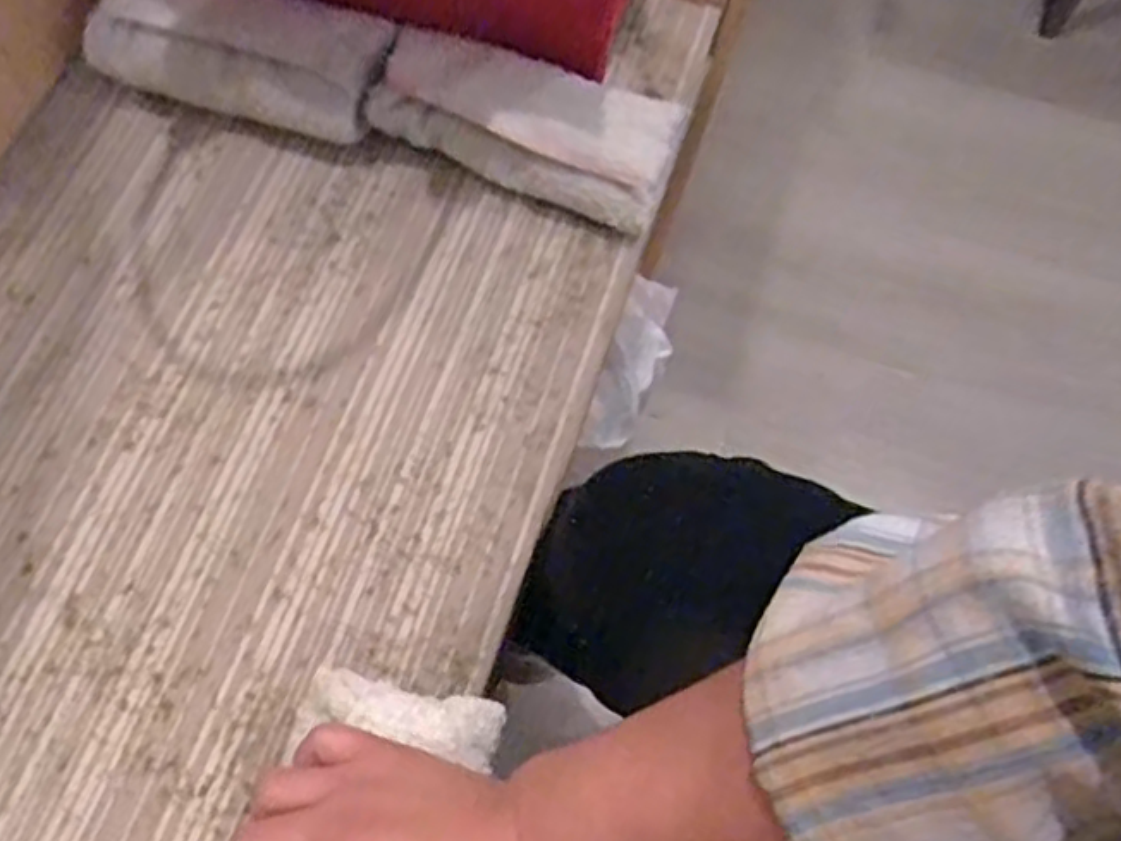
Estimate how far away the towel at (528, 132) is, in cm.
57.8
